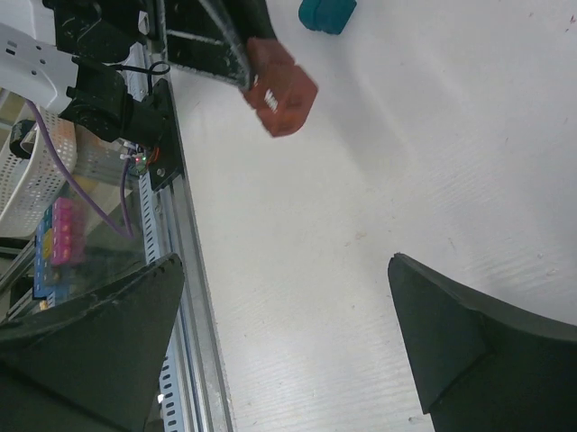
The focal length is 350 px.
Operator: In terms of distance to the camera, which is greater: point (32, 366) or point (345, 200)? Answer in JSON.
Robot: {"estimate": "point (345, 200)"}
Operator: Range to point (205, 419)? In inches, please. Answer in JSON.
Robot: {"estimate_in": 15.2}
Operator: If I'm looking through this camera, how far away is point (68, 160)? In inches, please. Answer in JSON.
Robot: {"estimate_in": 29.9}
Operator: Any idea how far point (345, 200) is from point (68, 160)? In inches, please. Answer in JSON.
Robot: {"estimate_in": 27.4}
